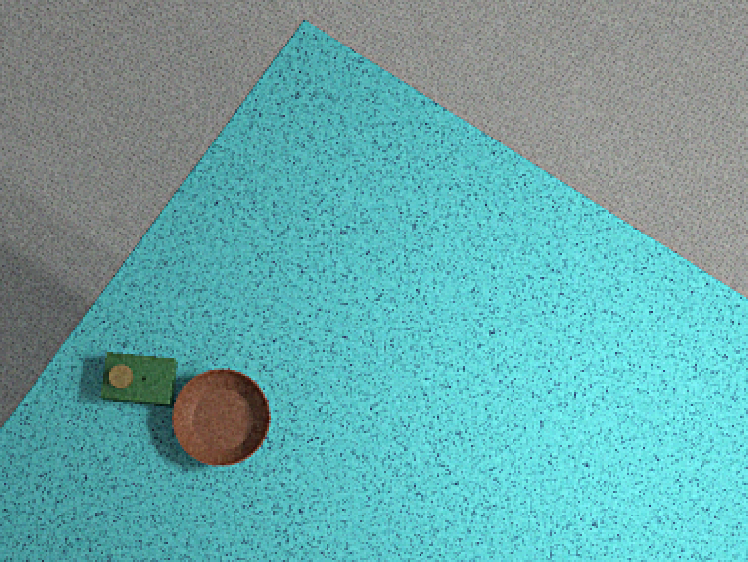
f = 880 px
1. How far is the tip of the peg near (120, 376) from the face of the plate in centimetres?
0.8 cm
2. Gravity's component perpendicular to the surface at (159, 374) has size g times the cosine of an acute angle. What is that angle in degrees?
0°
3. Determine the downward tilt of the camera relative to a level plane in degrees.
74°
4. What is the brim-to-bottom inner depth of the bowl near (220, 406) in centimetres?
2.3 cm
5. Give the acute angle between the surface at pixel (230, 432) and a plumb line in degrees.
90°
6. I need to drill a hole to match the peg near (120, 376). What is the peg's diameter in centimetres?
2.5 cm
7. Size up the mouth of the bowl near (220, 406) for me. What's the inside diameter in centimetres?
10.1 cm
